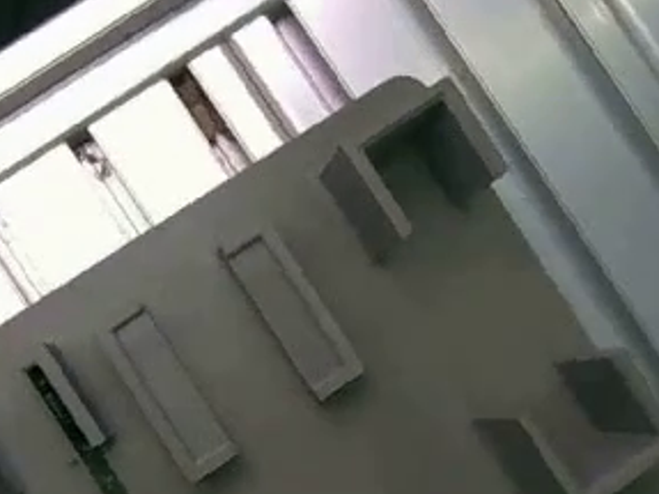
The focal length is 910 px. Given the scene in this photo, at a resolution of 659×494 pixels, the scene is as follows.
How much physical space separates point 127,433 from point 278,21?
14.8 cm

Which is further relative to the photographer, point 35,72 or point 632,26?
point 632,26

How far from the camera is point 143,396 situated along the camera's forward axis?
27.3 centimetres

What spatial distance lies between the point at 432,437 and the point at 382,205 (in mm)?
81

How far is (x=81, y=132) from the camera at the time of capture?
303 millimetres

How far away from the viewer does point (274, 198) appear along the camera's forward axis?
30.0 centimetres

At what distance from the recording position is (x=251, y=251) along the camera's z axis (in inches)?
11.31

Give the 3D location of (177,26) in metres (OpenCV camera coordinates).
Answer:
(-0.051, -0.073, 0.312)

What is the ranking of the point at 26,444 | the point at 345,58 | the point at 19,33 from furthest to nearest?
1. the point at 19,33
2. the point at 345,58
3. the point at 26,444

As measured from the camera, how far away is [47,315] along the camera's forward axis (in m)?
0.282

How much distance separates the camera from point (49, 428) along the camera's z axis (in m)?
0.276

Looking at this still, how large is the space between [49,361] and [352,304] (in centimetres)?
9.9

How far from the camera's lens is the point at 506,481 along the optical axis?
29.8 cm

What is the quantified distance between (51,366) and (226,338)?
0.189ft

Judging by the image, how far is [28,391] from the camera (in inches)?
10.22

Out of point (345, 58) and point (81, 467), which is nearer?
point (81, 467)

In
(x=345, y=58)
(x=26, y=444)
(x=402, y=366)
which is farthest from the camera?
(x=345, y=58)

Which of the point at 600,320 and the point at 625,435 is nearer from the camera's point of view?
the point at 625,435

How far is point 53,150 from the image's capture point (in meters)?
0.299

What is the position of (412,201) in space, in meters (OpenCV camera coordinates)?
(0.026, -0.014, 0.308)

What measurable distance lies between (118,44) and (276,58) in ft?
0.177

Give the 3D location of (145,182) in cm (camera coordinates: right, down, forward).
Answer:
(-6.1, -2.1, 30.2)
